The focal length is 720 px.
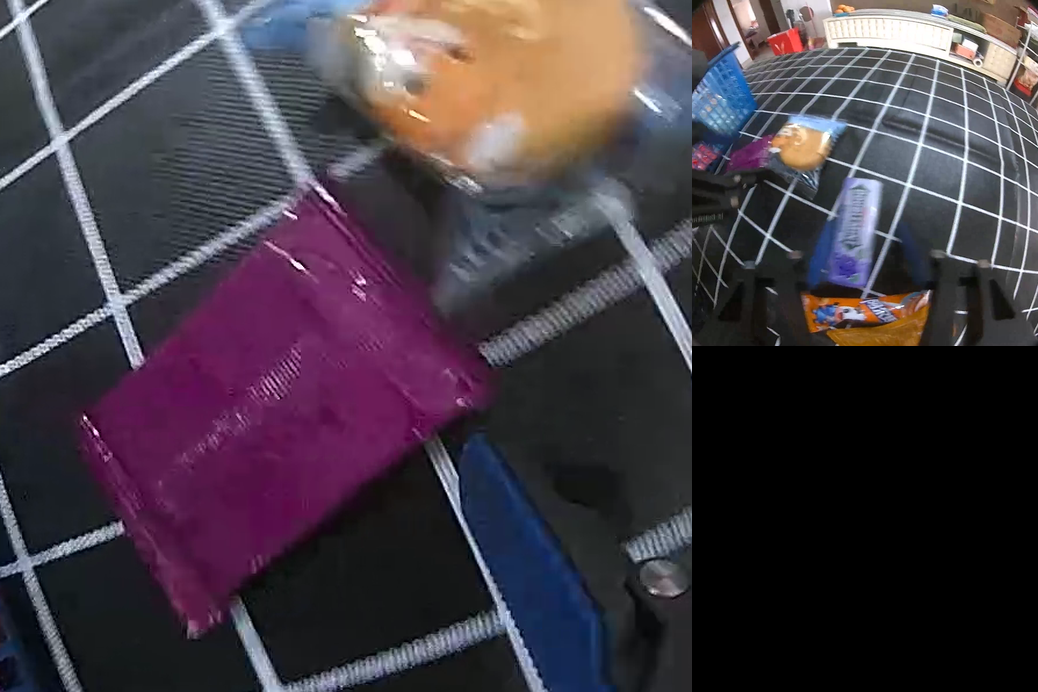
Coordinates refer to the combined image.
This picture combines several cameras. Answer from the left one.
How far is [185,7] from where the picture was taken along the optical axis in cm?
15.4

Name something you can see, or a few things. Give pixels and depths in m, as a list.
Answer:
- purple packet (283, 407): 0.131 m

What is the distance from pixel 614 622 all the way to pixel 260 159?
112 millimetres

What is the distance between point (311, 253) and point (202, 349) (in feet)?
0.094

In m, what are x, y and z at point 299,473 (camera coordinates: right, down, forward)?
(-0.008, 0.024, 0.130)

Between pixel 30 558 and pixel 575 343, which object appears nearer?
pixel 575 343

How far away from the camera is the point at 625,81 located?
10.7cm

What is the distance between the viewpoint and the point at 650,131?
12.2 cm

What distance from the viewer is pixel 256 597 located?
0.138m

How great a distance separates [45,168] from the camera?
0.161 meters

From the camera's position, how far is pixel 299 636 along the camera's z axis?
0.135 metres

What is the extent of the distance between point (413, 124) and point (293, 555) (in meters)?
0.083

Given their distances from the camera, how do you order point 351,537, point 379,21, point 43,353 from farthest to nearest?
point 43,353 > point 351,537 > point 379,21

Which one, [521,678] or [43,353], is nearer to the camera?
[521,678]

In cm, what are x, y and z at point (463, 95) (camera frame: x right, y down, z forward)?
(2.0, -3.9, 10.8)

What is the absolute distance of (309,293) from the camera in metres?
0.132

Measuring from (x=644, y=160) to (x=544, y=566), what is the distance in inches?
3.02

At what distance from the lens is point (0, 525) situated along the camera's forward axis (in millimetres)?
156
